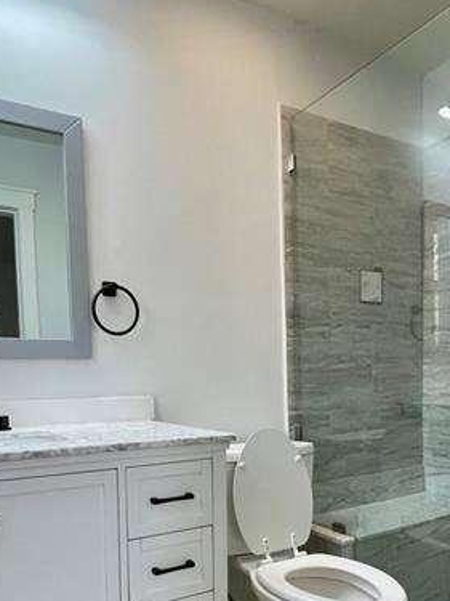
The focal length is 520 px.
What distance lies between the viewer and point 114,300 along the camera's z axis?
1.83 m

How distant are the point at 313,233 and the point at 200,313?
67cm

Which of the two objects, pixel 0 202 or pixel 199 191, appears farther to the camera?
pixel 199 191

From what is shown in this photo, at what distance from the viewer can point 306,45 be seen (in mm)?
2515

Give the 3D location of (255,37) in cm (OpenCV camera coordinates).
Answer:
(12, -99, 236)

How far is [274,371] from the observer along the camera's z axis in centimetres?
219

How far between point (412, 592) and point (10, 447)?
1685mm

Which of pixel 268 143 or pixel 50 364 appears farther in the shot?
pixel 268 143

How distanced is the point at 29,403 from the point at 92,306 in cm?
38

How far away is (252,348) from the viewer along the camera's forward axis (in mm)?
2143

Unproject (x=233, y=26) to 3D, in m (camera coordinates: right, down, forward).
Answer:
(0.03, -1.00, 2.30)

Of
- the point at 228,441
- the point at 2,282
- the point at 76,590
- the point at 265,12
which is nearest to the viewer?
the point at 76,590

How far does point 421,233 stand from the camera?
100 inches

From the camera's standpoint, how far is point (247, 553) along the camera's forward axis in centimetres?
172

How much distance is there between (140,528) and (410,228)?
1.93 meters

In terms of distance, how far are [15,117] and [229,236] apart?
0.83m

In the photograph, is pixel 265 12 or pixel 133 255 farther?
pixel 265 12

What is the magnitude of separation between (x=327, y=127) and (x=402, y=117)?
15.5 inches

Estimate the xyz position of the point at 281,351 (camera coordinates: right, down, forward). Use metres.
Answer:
(0.24, 0.24, 2.22)

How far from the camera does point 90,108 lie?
1.92m

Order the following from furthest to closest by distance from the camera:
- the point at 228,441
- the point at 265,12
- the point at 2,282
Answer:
the point at 265,12 > the point at 2,282 > the point at 228,441

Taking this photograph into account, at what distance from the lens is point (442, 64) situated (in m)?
2.54

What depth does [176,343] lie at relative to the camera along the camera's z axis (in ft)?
6.40
